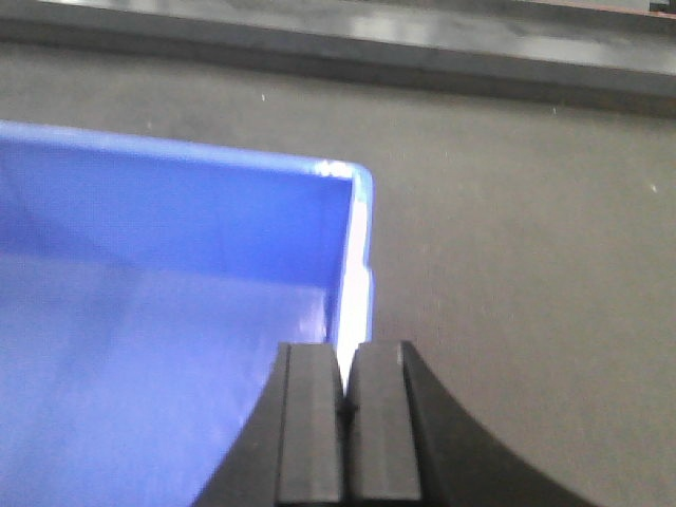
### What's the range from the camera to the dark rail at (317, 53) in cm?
84.9 cm or so.

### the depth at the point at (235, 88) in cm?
Approximately 83.8 cm.

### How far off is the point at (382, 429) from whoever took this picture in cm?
Close to 8.8 cm.

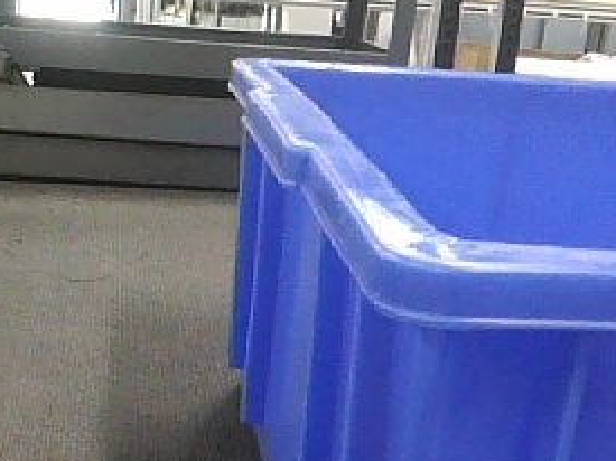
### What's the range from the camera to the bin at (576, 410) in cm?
26.6 cm or so.

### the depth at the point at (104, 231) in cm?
Approximately 85.2 cm.

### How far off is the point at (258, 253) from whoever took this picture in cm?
Close to 46.7 cm.

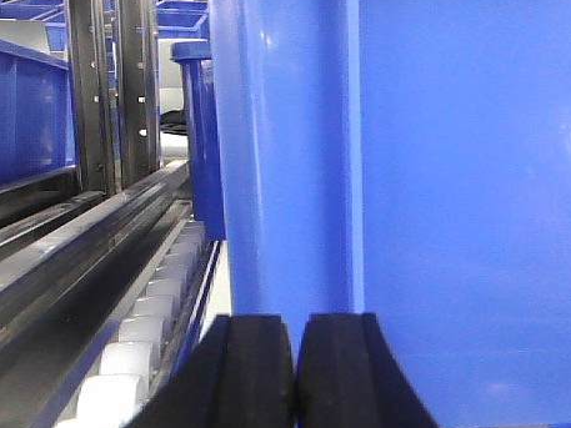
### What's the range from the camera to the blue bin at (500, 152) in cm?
18.4 cm or so.

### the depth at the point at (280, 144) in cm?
Approximately 17.7 cm.

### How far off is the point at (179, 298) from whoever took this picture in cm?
Close to 41.5 cm.

